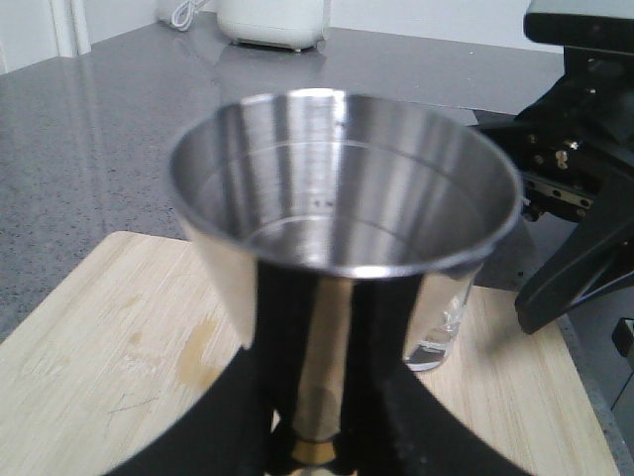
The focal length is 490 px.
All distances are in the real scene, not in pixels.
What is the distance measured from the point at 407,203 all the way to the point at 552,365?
19.5cm

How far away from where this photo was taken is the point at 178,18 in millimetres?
1029

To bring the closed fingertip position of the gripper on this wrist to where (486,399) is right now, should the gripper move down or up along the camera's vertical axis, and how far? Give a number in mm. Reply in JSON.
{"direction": "down", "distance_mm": 52}

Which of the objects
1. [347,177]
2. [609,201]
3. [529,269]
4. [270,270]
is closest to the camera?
[270,270]

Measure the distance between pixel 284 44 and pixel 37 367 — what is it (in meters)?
0.81

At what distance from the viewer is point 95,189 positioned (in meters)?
0.41

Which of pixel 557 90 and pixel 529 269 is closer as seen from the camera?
pixel 557 90

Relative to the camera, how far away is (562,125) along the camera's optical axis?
0.24 meters

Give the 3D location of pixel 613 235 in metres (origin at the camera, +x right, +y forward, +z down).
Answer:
(0.125, 0.208, 0.007)

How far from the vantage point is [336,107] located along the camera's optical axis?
0.338ft

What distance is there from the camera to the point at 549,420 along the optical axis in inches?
8.78

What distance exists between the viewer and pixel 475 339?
26.5 centimetres

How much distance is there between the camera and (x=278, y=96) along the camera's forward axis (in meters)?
0.10

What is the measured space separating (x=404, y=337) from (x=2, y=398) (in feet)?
0.69

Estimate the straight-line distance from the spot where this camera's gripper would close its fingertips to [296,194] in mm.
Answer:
39

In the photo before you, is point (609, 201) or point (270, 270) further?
point (609, 201)

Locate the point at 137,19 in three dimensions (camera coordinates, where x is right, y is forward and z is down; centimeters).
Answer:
(-35.8, 97.8, -39.4)

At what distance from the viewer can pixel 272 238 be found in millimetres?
114

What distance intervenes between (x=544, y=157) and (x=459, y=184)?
0.19 meters

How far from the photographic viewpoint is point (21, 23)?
66.2 cm

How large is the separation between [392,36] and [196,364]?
44.79 inches

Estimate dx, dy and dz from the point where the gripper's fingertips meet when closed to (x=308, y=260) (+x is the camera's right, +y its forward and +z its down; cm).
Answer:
(-0.2, 0.2, -2.3)

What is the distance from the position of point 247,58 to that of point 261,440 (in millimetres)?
869

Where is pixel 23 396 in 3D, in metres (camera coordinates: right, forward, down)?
(-0.125, 0.210, 0.076)

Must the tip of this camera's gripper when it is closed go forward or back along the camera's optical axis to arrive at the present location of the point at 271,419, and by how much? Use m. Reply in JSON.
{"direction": "back", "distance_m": 0.043}

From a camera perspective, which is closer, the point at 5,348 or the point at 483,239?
the point at 483,239

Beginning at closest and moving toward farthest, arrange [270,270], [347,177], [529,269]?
1. [270,270]
2. [347,177]
3. [529,269]
